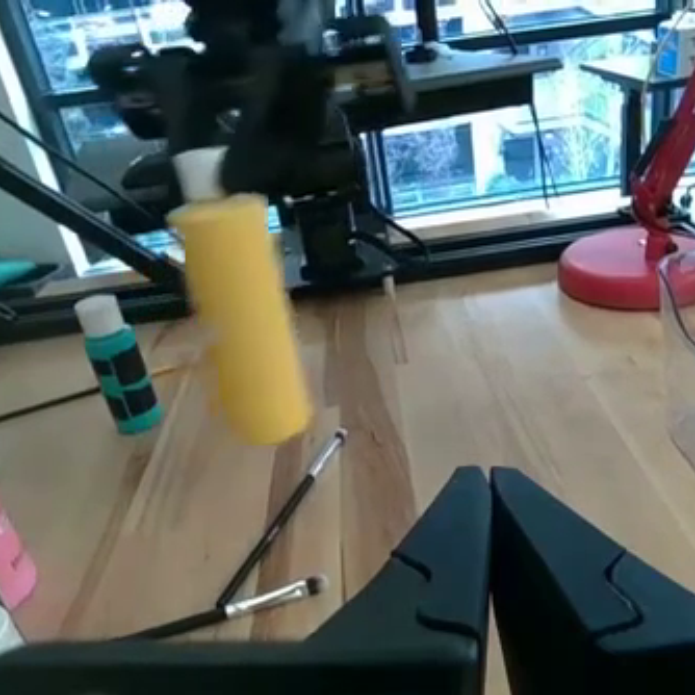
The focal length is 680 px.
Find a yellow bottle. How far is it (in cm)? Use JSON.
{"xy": [236, 271], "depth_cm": 34.7}
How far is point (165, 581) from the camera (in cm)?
35.7
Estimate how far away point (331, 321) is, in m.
0.63
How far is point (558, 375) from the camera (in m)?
0.50
